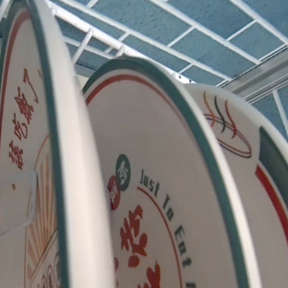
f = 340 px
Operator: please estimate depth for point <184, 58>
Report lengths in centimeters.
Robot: The distance from the camera to point <184, 58> is 46.6 centimeters.
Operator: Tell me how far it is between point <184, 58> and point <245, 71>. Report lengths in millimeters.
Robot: The distance from point <184, 58> to point <245, 71> is 121 millimeters.
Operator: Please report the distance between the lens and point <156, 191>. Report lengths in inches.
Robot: Seen from the camera, point <156, 191> lies at a depth of 5.9 inches.
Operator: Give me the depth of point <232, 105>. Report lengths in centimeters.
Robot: Point <232, 105> is at a depth of 16.3 centimeters.
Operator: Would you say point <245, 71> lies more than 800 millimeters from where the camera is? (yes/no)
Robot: No
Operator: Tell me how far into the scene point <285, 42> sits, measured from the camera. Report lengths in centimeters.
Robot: From the viewpoint of this photo, point <285, 42> is 50.9 centimeters away.
